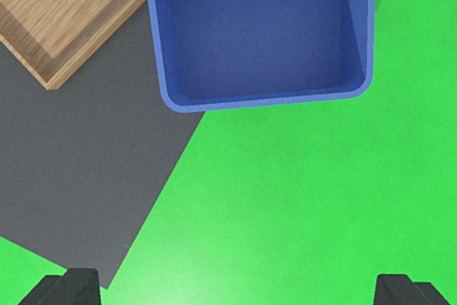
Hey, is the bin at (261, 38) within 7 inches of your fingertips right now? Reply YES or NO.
NO.
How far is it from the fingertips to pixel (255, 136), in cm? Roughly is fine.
32 centimeters.
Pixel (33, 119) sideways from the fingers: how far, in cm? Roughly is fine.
Left: 22 centimeters.
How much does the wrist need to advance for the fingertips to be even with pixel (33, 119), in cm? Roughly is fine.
31 centimeters.
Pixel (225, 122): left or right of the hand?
Left.
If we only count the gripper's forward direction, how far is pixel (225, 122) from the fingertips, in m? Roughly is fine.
0.31 meters.
